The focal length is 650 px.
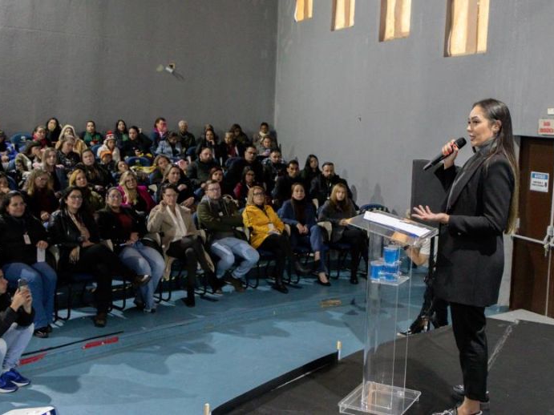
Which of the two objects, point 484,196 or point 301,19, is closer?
point 484,196

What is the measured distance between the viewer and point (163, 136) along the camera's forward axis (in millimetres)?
9994

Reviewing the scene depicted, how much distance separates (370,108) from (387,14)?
4.01 feet

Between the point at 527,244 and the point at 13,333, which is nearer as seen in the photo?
the point at 13,333

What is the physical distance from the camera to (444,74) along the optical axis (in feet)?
24.4

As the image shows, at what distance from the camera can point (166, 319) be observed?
5.44m

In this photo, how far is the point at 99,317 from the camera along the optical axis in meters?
5.13

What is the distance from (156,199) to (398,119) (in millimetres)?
3231

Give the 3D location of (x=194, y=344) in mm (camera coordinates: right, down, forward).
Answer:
(-653, 1080, 5145)

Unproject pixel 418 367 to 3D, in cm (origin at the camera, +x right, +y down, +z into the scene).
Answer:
(72, 82, 336)

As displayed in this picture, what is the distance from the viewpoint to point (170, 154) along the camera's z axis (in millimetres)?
9715

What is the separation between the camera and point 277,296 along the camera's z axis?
20.8 ft

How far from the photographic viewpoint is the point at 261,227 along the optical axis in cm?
651

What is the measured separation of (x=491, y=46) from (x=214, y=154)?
14.8 ft

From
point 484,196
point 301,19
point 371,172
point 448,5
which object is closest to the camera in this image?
point 484,196

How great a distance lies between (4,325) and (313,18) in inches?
289

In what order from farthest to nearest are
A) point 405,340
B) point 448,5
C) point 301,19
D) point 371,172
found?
point 301,19 > point 371,172 > point 448,5 > point 405,340

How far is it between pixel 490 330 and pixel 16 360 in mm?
3025

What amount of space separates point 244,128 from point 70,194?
21.1 feet

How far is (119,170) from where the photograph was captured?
7.83 meters

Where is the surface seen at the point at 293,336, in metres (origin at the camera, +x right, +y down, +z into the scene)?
(0.13, 1.08, 5.46)

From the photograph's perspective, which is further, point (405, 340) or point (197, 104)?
point (197, 104)

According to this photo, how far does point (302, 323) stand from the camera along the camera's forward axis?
5810 millimetres
